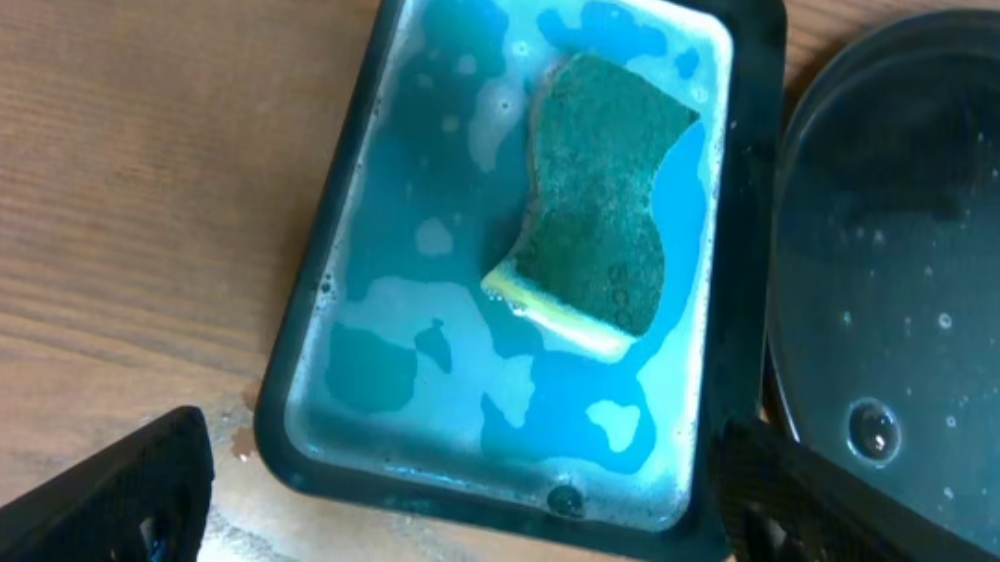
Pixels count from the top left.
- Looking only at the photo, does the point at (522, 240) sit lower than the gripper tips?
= no
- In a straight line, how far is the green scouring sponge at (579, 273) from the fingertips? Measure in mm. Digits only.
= 156
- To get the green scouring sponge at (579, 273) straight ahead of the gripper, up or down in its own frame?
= down
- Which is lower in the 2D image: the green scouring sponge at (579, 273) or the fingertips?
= the fingertips
